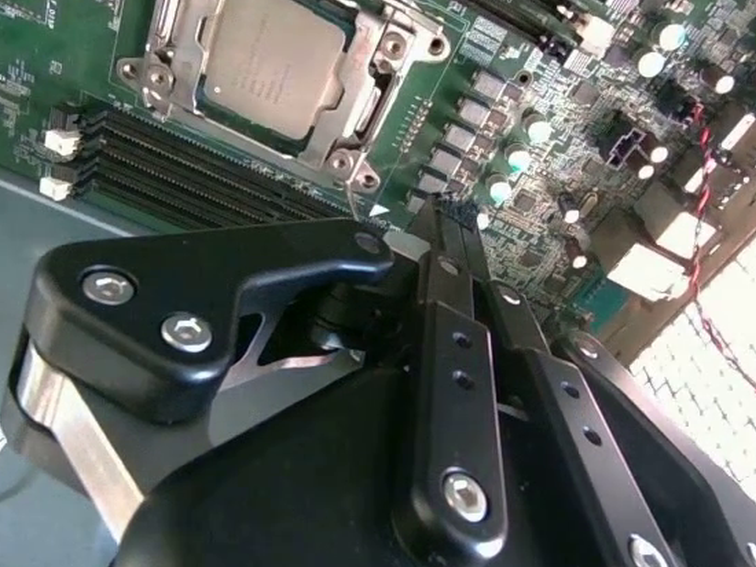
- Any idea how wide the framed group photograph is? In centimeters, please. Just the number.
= Not in view
